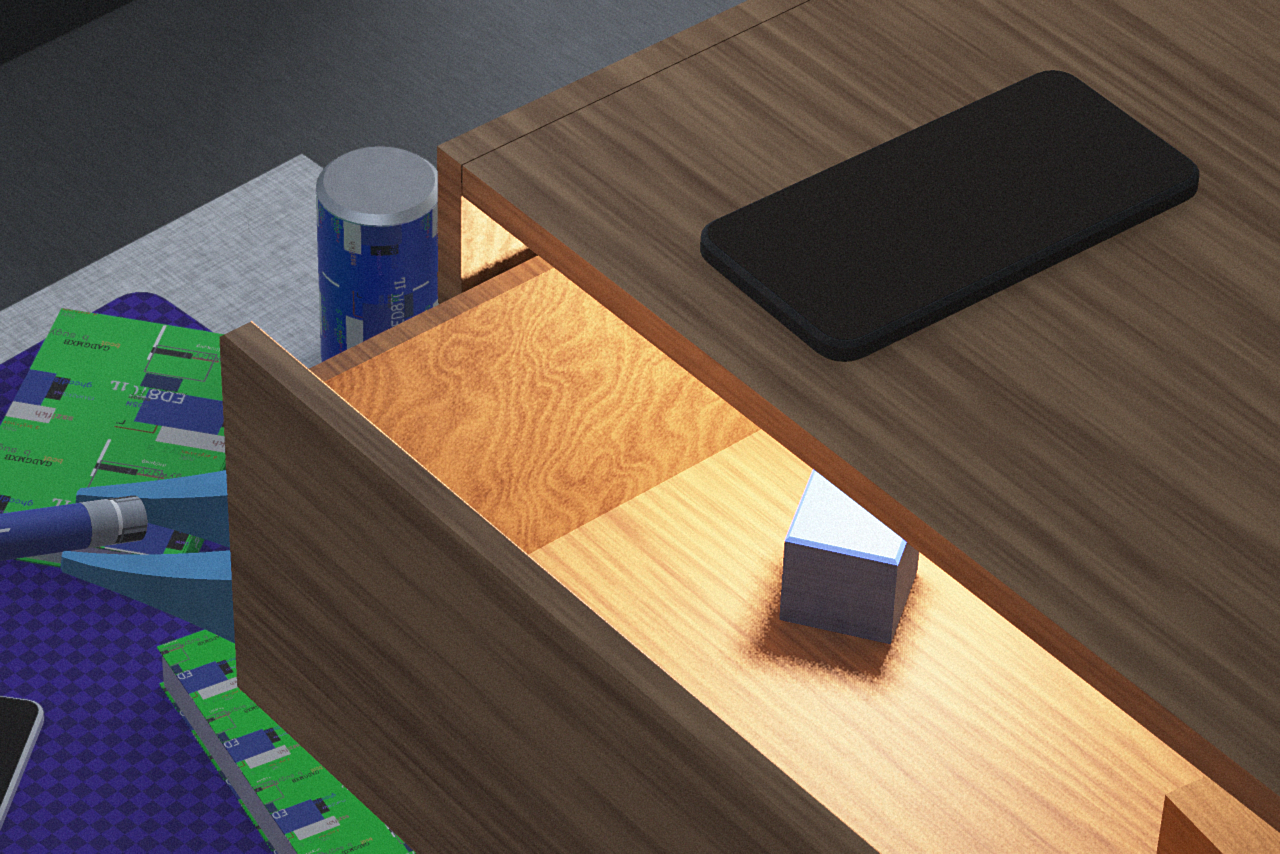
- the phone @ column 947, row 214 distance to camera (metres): 1.29
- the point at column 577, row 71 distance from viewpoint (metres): 3.57
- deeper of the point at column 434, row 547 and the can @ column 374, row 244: can @ column 374, row 244
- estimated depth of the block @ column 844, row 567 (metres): 1.38
